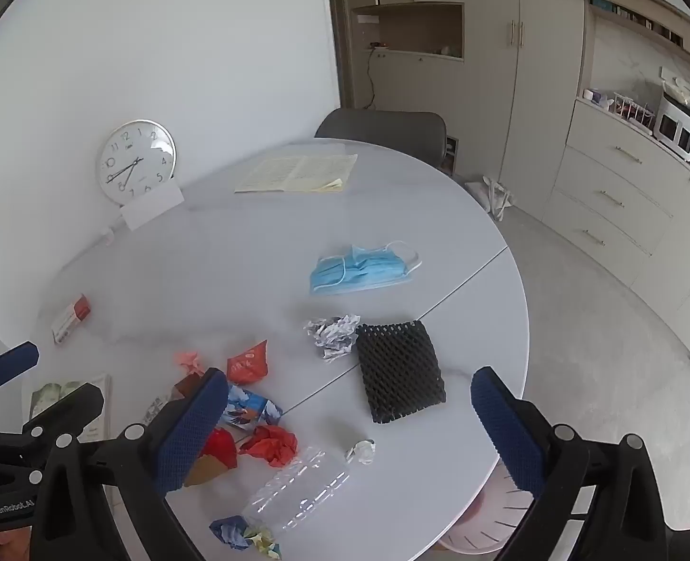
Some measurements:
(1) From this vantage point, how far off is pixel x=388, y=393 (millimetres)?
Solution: 333 mm
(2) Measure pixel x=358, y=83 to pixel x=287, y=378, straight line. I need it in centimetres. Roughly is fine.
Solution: 281 cm
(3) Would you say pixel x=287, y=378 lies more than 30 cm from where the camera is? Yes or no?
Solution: yes
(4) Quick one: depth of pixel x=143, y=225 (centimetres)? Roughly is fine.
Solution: 70 cm
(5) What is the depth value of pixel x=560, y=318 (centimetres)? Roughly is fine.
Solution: 120 cm
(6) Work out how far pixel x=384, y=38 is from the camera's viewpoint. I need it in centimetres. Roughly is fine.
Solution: 202 cm
